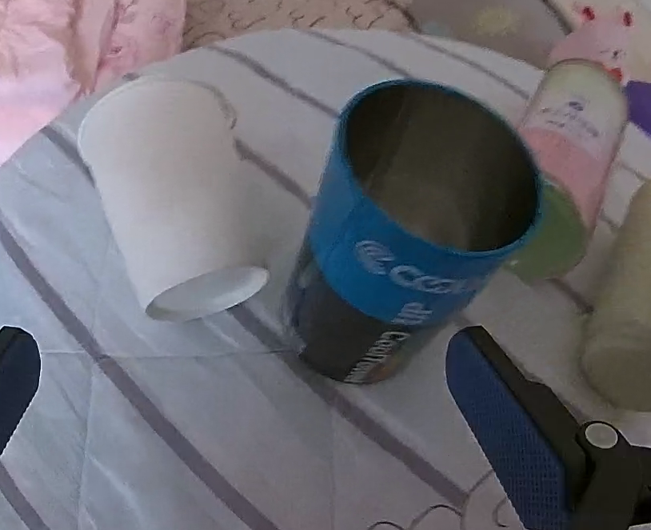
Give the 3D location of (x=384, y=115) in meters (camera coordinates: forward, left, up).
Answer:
(0.151, -0.020, 0.047)

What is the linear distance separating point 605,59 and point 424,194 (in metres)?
0.508

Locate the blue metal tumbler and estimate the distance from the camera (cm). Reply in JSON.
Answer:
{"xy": [411, 239], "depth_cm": 11.8}

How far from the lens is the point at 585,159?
20.9 centimetres

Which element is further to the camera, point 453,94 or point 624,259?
point 624,259

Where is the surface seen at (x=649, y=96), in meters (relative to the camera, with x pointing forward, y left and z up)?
(0.608, -0.513, 0.226)

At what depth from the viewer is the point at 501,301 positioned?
0.779 ft

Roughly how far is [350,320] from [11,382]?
10.3 centimetres

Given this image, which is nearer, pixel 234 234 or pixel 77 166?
pixel 234 234

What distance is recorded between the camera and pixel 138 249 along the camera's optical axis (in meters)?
0.173

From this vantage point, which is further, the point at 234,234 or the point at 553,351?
the point at 553,351

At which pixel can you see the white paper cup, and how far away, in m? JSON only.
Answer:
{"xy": [171, 191], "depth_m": 0.174}

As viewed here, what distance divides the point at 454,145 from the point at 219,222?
88 millimetres

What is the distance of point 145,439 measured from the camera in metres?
0.178

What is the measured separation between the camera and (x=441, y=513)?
18.0cm

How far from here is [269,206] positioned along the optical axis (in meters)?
0.244

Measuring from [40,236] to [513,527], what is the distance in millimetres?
257

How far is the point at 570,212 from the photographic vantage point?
200 mm

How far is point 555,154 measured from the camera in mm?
206
